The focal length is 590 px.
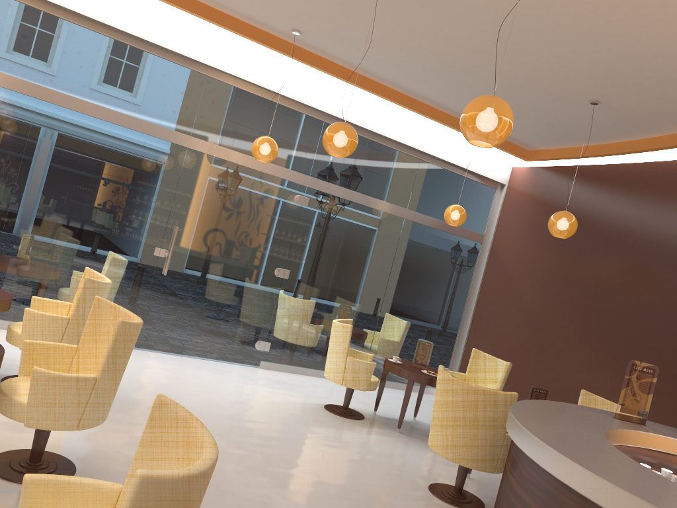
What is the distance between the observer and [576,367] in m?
7.42

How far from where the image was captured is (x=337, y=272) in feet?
26.8

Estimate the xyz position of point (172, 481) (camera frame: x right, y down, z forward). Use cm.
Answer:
(-43, 59, 151)

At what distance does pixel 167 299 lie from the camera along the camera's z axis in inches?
281

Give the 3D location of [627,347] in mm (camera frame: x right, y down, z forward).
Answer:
(3359, 1089, 6825)

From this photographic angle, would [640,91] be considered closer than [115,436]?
No

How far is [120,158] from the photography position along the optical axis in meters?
6.71

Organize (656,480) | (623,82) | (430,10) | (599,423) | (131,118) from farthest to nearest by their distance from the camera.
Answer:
(131,118), (623,82), (430,10), (599,423), (656,480)

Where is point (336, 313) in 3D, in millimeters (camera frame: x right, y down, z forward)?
(-33, 842, 8246)

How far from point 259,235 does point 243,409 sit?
255 centimetres

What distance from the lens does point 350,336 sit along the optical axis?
20.8 ft

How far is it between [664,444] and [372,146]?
546 centimetres

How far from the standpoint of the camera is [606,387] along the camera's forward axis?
6948mm

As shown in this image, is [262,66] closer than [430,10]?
No

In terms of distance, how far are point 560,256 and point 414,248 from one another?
2041 millimetres

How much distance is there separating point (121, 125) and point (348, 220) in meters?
3.18

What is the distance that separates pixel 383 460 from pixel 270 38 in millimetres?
4789

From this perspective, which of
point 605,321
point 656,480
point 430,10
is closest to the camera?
point 656,480

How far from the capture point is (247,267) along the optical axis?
756 centimetres

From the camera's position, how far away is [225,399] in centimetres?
595

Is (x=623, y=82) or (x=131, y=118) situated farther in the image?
(x=131, y=118)

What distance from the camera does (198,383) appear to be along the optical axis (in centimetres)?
628

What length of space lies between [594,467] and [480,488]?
3.13 meters
